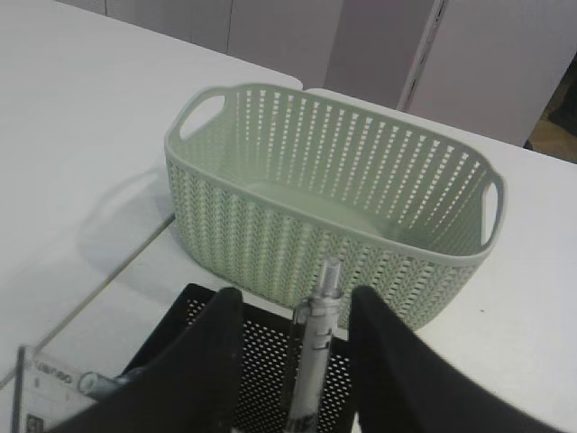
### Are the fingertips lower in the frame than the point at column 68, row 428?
No.

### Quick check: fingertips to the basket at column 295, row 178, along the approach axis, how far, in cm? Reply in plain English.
In the gripper's forward direction, the gap from the tips to the basket at column 295, row 178 measures 28.6 cm.

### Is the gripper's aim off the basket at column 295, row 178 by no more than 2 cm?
no

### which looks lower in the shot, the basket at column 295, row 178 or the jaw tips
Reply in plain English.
The jaw tips are lower in the shot.

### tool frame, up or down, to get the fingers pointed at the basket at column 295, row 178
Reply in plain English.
To aim directly at the basket at column 295, row 178, the end effector must shift, in its own frame, down.

